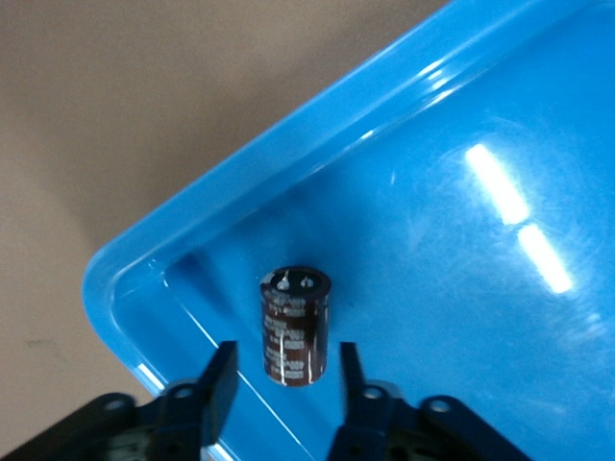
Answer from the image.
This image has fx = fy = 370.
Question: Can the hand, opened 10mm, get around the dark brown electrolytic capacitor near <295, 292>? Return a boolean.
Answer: False

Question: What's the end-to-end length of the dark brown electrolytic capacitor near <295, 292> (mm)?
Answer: Approximately 45mm

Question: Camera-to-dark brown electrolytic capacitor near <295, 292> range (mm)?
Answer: Approximately 130mm

